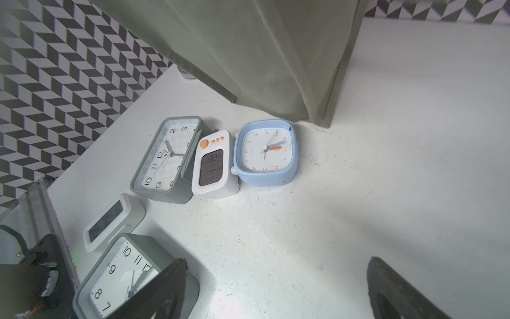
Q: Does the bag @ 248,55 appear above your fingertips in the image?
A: yes
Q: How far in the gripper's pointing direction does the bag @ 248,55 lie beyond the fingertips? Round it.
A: 0.13 m
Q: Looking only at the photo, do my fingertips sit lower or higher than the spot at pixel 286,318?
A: higher
